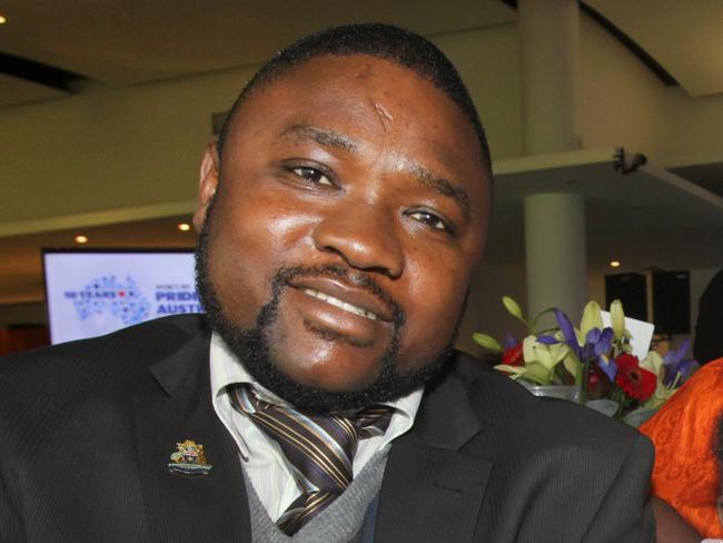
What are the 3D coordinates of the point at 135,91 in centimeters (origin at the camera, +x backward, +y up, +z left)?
(-972, 186, 234)

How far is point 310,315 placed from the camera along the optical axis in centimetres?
100

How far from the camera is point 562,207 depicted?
7.87 m

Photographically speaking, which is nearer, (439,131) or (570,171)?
(439,131)

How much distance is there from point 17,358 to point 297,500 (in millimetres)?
376

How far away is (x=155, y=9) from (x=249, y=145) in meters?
6.65

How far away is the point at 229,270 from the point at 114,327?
3.41 m

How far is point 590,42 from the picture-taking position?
28.5 feet

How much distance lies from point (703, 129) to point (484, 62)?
3.32 meters

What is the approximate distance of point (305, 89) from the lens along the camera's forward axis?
1.09m

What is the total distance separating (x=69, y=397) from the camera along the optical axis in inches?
42.7

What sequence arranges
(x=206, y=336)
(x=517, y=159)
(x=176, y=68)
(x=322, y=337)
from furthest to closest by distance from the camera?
(x=176, y=68) > (x=517, y=159) > (x=206, y=336) > (x=322, y=337)

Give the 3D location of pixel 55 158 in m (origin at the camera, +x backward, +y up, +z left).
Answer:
(-10.03, 1.20, 3.27)

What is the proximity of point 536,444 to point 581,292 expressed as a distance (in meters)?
6.84

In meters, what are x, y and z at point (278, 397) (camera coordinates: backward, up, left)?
(-1.09, -0.15, 0.10)

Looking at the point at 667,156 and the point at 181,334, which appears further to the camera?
the point at 667,156

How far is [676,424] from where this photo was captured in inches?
55.9

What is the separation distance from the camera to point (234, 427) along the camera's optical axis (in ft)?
3.70

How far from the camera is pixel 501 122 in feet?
28.0

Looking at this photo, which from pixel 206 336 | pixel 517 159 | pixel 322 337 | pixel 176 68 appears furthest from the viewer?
pixel 176 68

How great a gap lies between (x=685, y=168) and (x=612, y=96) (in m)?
1.03

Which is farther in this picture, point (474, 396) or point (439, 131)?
point (474, 396)

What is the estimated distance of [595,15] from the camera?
875 cm
